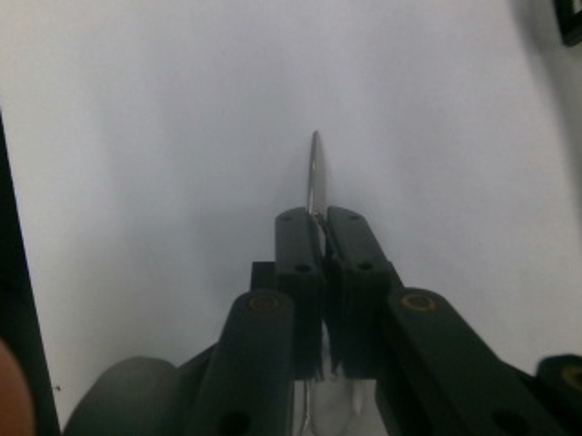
Which is closer to the camera if you compare the point at (20,138) and the point at (566,39)? Use a full sentence. Answer: Measured from the camera, the closer of the point at (20,138) and the point at (566,39) is the point at (566,39).
Is the point at (350,262) located more distant from the camera compared to the point at (431,173)? True or false? Answer: false
Please report the distance between the lens and the point at (422,35). Use a full sentence. Answer: Relative to the camera, the point at (422,35) sits at a depth of 113 millimetres.
